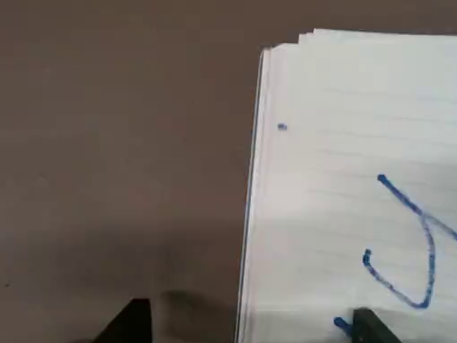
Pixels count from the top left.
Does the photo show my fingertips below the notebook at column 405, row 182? yes
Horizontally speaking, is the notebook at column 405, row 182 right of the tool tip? yes
